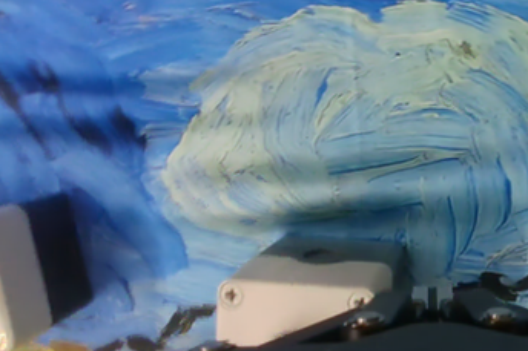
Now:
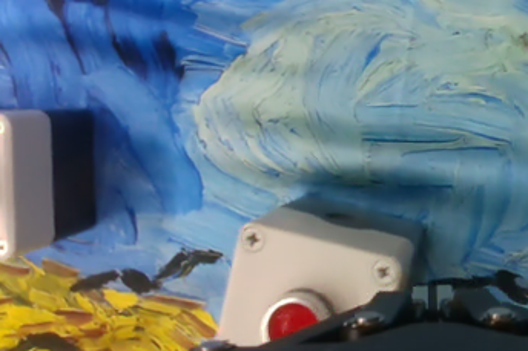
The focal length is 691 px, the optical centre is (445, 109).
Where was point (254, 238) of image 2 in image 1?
[232, 293]
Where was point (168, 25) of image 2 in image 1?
[120, 99]
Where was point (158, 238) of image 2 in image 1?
[154, 301]
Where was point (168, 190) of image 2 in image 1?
[153, 255]
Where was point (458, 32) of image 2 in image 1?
[399, 53]
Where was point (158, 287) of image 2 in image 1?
[163, 347]
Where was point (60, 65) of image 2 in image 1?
[28, 155]
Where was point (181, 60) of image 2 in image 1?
[141, 130]
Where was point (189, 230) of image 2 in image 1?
[181, 289]
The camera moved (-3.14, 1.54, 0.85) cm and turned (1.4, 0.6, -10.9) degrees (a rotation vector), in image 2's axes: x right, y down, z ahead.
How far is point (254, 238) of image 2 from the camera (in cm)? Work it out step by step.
Same point in image 1: (232, 293)
Lens distortion: small
With the camera's turn undone = (232, 293) rotated by (-1.4, -0.6, 10.9) degrees = (190, 267)
Parallax in x = 190 - 254 = -64 px
Pixels from centre = 190 - 445 = -255 px
Depth = (focal length * move right - pixels from centre * move ahead) / parallax = (691 * (-3.14) - (-255) * 0.85) / (-64) = (-2169.74 - (-216.75)) / (-64) = -1952.99 / (-64) = 30.5 cm
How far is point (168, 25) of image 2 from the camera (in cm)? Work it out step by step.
Same point in image 1: (120, 99)
Lens distortion: small
With the camera's turn undone = (120, 99) rotated by (-1.4, -0.6, 10.9) degrees = (118, 54)
Parallax in x = 118 - 168 = -50 px
Pixels from centre = 118 - 445 = -327 px
Depth = (focal length * move right - pixels from centre * move ahead) / parallax = (691 * (-3.14) - (-327) * 0.85) / (-50) = (-2169.74 - (-277.95)) / (-50) = -1891.79 / (-50) = 37.8 cm
